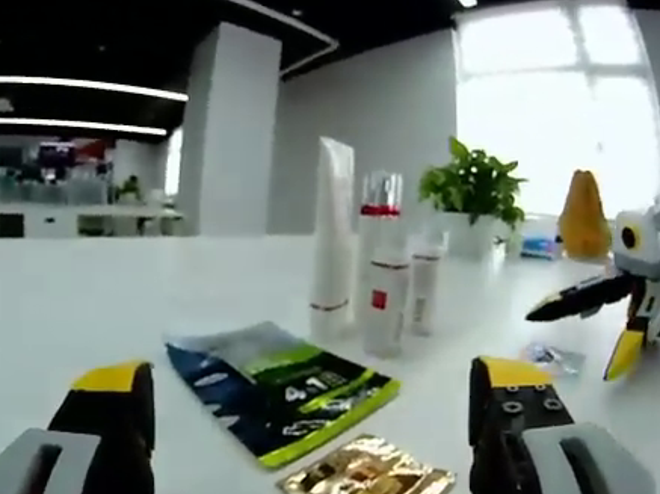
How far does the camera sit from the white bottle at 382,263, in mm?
258 millimeters
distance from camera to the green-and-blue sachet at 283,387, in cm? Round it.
20 centimeters
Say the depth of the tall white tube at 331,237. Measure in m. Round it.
0.29 meters
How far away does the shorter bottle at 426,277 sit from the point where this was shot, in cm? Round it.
30 centimeters
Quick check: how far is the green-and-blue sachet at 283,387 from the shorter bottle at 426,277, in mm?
180 millimeters
